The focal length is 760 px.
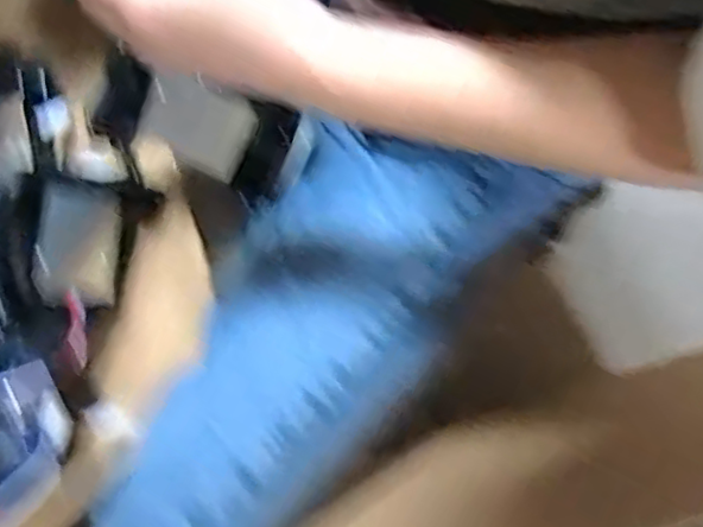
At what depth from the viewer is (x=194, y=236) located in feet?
1.847

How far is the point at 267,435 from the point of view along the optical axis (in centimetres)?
40.8

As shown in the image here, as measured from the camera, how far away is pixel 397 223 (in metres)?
0.448

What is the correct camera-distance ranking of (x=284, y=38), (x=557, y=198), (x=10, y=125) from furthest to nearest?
1. (x=10, y=125)
2. (x=557, y=198)
3. (x=284, y=38)

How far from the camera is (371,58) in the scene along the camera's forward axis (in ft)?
1.004

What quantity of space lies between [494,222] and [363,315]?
96 mm

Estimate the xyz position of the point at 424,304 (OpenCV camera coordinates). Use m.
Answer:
(0.037, 0.022, 0.440)

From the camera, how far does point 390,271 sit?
43.9 centimetres

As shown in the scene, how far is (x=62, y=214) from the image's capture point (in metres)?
0.506

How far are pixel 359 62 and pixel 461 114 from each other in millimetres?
46

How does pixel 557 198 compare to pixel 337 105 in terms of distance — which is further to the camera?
pixel 557 198

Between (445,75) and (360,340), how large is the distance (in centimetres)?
16.8

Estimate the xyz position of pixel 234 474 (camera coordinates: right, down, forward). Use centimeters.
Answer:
(-6.2, 10.8, 39.9)

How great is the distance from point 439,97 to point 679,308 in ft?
2.280

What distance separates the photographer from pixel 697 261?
0.934m

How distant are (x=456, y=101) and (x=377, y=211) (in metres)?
0.141

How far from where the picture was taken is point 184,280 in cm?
56.0

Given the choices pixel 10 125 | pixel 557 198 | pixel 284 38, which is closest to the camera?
pixel 284 38

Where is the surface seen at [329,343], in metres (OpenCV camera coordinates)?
(-0.015, 0.043, 0.426)

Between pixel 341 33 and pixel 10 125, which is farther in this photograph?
pixel 10 125

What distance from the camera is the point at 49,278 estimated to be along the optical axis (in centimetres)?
50.5

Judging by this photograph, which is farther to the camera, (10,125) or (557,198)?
(10,125)
